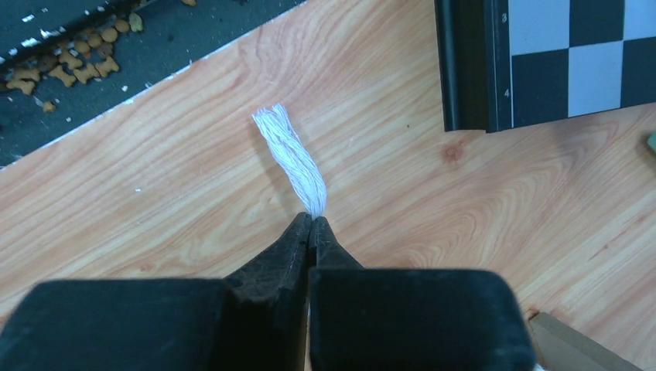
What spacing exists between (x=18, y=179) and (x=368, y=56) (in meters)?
0.181

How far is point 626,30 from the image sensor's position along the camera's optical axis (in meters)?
0.175

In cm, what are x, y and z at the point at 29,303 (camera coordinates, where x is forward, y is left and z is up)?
(3.3, 3.0, -1.2)

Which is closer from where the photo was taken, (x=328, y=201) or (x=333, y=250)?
(x=333, y=250)

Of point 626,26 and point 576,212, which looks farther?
point 576,212

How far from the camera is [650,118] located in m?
0.241

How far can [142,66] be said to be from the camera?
172 millimetres

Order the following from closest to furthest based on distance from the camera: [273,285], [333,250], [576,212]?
[273,285]
[333,250]
[576,212]

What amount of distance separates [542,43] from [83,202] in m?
0.239

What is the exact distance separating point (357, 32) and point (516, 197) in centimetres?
15.1

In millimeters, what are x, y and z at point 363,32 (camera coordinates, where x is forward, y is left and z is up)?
(179, -21, 82)

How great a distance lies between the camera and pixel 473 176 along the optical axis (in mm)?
212

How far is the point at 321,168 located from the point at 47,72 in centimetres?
14.5

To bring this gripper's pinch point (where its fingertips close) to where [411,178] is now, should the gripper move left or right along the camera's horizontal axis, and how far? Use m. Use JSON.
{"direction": "right", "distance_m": 0.059}

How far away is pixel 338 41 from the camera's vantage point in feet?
0.578

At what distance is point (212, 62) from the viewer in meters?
0.163

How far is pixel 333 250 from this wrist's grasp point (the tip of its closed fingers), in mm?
48

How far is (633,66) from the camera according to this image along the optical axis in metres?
0.180

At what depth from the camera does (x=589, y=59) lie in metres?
0.173

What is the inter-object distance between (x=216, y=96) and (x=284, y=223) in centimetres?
7.6

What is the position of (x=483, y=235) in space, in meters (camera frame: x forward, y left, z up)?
(0.221, -0.106, -0.035)

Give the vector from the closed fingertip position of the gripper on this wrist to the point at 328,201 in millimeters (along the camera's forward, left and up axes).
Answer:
(41, -8, 8)

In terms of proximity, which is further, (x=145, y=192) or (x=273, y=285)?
(x=145, y=192)

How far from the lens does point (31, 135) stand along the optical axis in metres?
0.165

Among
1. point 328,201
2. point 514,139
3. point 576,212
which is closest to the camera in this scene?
point 328,201

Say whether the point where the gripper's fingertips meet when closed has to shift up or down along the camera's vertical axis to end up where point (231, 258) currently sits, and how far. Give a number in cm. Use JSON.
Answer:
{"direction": "down", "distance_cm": 2.3}

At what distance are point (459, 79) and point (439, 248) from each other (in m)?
0.104
